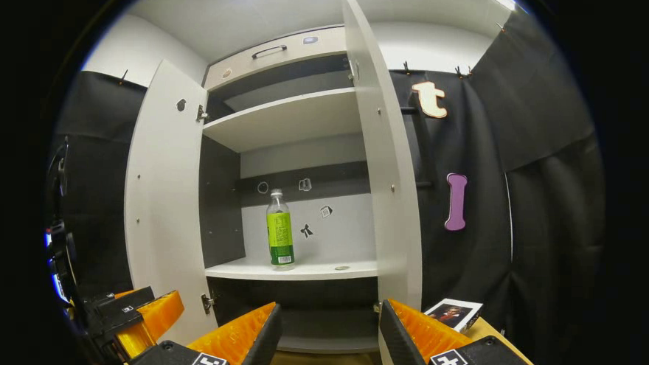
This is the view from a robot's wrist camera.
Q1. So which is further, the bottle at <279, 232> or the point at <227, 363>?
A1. bottle at <279, 232>

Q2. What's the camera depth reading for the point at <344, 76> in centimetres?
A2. 64.7

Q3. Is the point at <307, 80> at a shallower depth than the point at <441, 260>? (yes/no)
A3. yes

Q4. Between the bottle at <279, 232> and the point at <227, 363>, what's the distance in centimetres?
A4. 46.8

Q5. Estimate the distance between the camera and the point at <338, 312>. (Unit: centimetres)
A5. 60.2

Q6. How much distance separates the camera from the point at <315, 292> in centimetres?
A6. 68.0

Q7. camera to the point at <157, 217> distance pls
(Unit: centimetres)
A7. 39.7

